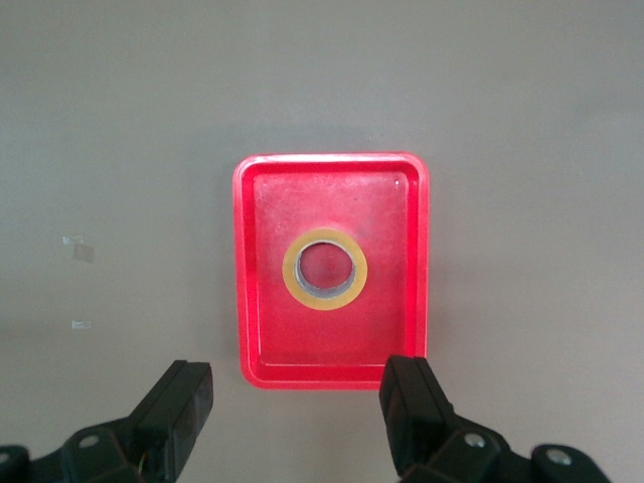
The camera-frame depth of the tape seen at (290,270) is 52 centimeters.
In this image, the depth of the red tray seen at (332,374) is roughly 57 centimeters.
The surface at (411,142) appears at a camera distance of 54 centimeters.
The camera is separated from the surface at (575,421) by 58 centimeters.
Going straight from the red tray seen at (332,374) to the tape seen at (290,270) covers 17 centimeters.
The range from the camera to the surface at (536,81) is 52 centimeters.
